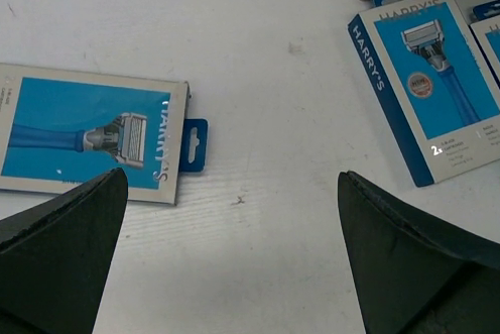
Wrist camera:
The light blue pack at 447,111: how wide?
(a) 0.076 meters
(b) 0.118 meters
b

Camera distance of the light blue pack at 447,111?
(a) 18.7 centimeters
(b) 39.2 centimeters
b

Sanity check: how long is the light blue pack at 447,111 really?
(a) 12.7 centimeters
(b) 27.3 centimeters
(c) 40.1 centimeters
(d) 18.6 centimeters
d

